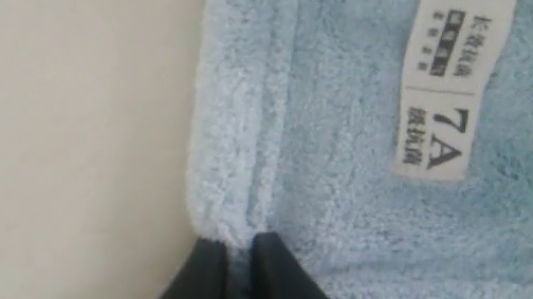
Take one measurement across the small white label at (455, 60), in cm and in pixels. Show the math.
Real span ≈ 2.2 cm
Opposite edges: (406, 47), (492, 70)
Span in pixels = √((492 - 406)² + (70 - 47)²) = 89 px
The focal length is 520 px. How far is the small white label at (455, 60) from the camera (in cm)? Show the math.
Depth = focal length · real span / span in pixels = 520 · 2.2 / 89 = 12.9 cm
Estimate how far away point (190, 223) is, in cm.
12.1
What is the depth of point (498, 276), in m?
0.132
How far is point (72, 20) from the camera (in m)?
0.114
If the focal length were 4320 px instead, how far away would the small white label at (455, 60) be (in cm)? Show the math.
Depth = focal length · real span / span in pixels = 4320 · 2.2 / 89 = 106.8 cm
